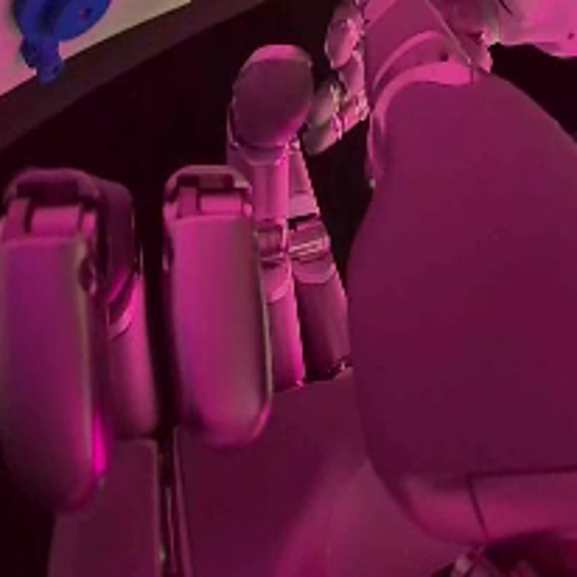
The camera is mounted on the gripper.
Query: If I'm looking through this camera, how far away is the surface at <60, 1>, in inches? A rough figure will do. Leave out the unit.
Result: 6
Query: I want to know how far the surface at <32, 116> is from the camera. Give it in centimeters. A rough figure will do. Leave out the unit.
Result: 28
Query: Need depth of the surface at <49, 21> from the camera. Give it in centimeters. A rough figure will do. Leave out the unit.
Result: 15
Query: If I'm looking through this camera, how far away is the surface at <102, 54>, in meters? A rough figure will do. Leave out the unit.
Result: 0.28
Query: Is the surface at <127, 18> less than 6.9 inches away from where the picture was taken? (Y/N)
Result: N
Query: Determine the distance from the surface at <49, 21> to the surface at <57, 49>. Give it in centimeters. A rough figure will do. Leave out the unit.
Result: 3
